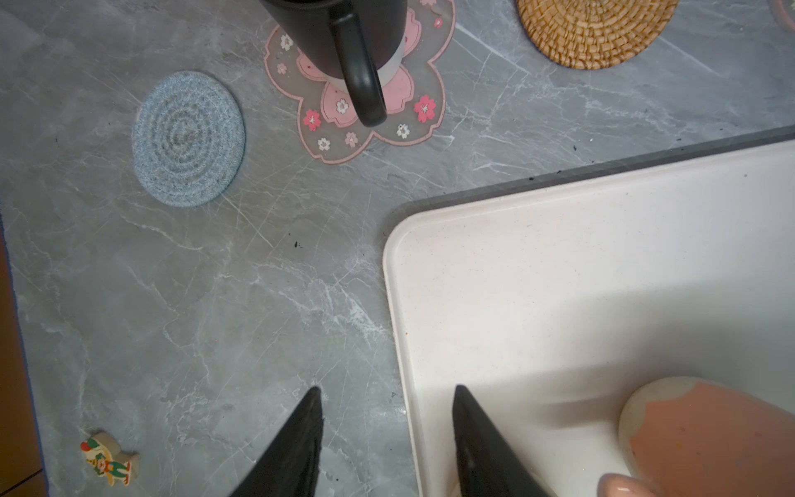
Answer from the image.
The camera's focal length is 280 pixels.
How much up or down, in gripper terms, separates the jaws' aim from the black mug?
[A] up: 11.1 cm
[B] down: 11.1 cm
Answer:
[A]
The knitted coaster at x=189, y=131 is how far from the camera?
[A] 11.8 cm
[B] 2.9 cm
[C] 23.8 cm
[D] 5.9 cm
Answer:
[C]
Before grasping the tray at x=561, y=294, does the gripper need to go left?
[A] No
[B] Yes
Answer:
[A]
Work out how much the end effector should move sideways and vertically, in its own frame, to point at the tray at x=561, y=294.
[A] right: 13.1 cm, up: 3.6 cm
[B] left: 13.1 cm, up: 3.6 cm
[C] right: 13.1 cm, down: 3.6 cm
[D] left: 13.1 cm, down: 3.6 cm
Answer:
[C]
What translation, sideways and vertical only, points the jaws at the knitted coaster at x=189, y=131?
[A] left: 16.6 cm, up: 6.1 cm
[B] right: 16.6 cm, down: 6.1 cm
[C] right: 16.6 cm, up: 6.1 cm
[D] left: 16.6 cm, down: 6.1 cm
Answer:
[A]
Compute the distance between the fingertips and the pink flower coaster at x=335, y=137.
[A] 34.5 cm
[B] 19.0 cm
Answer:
[B]
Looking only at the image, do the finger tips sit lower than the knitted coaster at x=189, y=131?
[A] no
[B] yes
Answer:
[B]
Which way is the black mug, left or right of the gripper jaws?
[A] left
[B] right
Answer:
[A]
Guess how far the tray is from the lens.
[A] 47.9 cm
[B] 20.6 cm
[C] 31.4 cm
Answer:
[B]
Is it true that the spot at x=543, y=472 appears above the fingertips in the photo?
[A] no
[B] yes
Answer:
[A]
